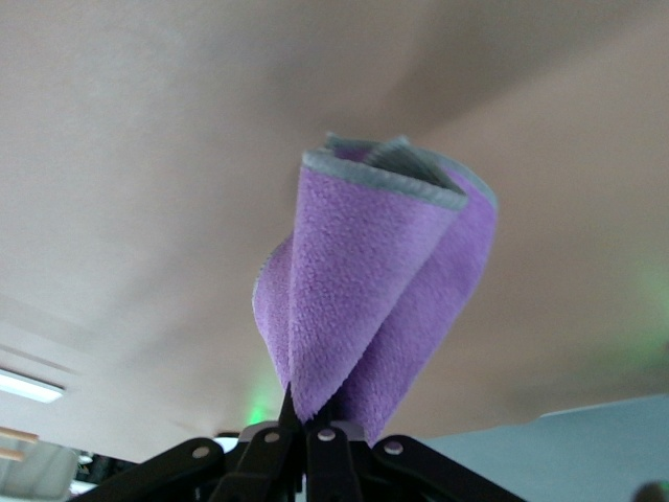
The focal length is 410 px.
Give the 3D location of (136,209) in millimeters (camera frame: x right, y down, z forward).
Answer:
(-208, -45, 418)

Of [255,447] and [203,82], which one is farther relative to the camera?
[203,82]

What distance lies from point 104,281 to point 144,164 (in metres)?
0.223

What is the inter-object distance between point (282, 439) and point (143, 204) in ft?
1.190

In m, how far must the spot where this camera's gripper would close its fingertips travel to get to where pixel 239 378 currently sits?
0.607

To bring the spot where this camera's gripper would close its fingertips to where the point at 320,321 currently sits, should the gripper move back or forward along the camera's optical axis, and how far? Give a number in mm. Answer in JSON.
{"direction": "back", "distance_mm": 36}

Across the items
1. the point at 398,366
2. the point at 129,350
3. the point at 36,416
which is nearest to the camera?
the point at 398,366

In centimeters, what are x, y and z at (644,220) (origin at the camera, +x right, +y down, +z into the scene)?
(28.6, -3.0, 37.2)

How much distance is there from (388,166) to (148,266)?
1.394 feet

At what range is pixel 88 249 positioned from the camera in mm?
468

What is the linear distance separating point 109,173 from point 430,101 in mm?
300

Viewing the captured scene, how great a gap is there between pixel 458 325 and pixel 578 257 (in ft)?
0.571

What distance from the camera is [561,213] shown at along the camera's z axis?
375mm

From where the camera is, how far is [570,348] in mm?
563

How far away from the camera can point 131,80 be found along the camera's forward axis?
307mm

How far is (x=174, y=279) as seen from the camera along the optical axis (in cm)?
50.3

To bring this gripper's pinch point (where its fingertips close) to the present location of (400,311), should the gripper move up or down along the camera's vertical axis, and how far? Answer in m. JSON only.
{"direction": "up", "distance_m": 0.039}

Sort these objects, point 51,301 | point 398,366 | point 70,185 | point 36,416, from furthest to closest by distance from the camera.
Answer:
point 36,416 → point 51,301 → point 70,185 → point 398,366

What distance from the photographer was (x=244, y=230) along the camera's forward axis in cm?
42.9

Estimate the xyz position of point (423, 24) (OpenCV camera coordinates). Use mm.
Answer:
(56, -147, 259)

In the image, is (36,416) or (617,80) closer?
(617,80)

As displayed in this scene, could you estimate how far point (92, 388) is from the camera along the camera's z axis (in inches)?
32.75

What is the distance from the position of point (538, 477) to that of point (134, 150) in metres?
0.938

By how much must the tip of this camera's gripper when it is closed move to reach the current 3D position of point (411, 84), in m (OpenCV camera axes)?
(0.064, -0.181, 0.127)

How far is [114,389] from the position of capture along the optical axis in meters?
0.821

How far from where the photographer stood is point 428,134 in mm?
322

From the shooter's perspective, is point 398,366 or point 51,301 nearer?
point 398,366
